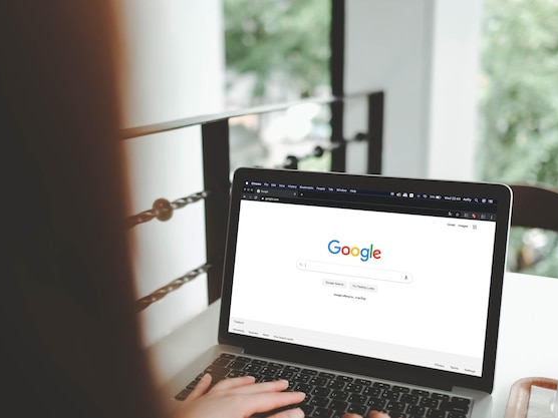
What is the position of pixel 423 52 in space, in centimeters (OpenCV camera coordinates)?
(59, -64, 250)

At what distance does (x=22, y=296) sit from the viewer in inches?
8.5

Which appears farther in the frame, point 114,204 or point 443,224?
point 443,224

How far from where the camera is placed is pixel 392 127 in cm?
261

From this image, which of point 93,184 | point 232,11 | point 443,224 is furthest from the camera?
point 232,11

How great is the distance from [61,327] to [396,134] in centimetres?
248

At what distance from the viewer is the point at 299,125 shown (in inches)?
93.8

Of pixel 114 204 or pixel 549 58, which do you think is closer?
pixel 114 204

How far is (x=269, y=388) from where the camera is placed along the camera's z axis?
0.75 m

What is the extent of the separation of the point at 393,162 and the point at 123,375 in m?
2.49

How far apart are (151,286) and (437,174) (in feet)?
8.64

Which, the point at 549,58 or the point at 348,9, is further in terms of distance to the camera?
the point at 549,58

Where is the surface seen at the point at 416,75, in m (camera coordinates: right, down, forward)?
(0.57, -0.55, 2.52)

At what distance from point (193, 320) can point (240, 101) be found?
5.53 m

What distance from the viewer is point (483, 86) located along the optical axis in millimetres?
3298

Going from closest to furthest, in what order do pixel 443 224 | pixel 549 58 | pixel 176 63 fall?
pixel 443 224, pixel 176 63, pixel 549 58

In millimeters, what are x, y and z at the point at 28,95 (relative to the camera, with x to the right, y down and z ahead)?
(-83, -38, 203)

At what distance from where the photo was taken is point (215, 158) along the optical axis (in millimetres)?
1453

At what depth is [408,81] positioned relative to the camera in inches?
99.7

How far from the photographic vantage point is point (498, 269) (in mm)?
763

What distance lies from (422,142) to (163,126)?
5.40 feet

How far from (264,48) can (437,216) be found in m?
5.66

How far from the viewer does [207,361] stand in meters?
0.87
